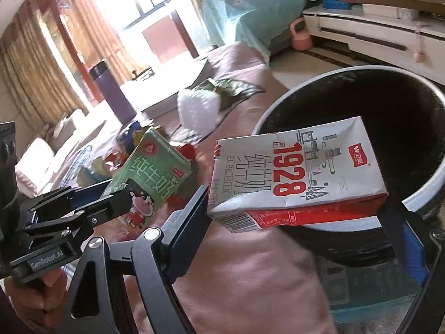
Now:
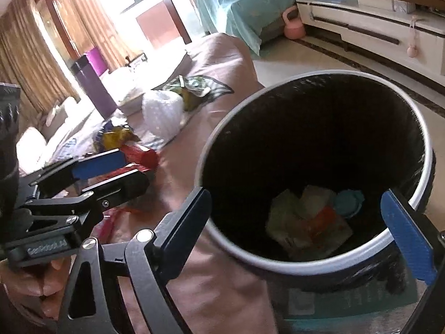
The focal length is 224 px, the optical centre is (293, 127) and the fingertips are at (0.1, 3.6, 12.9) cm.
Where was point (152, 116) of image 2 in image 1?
[188, 113]
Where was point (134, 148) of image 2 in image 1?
[168, 144]
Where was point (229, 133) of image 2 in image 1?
[272, 123]
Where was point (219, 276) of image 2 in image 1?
[277, 252]
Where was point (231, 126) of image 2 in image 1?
[274, 117]
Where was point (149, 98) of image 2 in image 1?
[185, 95]
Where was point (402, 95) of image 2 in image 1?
[426, 84]
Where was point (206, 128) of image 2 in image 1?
[247, 122]
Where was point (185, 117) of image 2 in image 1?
[221, 114]
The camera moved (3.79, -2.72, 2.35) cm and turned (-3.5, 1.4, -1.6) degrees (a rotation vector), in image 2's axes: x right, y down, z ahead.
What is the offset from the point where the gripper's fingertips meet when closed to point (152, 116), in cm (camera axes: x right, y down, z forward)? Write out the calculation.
In image 1: (188, 113)
Lens distortion: too large to triangulate
Depth ≈ 25.7 cm
Right of the camera ≈ -19.1 cm
Down from the camera ≈ -1.4 cm
From the fingertips = (right, down, depth) − fingertips = (-19.1, -1.4, 25.7) − (0.1, 3.6, 12.9) = (-19.2, -5.0, 12.8) cm
Would closing now pinch that exact spot? no
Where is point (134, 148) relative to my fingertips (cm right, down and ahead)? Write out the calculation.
In image 1: (168, 144)
Lens distortion: too large to triangulate
Depth ≈ 25.0 cm
Right of the camera ≈ -22.0 cm
Down from the camera ≈ 2.9 cm
From the fingertips = (right, down, depth) − fingertips = (-22.0, 2.9, 25.0) − (0.1, 3.6, 12.9) = (-22.1, -0.7, 12.1) cm
Would closing now pinch that exact spot? no
